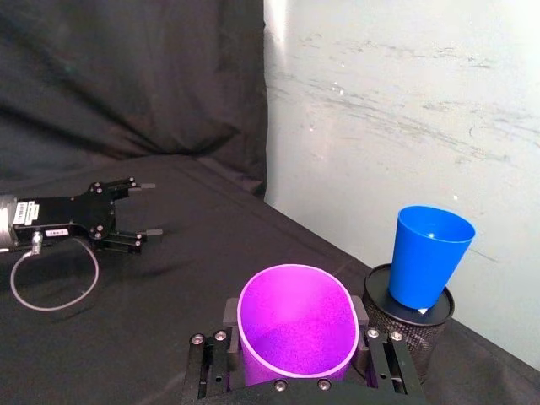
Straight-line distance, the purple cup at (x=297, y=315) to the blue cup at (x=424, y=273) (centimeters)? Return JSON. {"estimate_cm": 16.3}
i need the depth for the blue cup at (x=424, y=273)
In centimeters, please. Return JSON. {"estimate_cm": 28.2}
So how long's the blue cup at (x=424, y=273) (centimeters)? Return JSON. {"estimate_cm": 9.3}
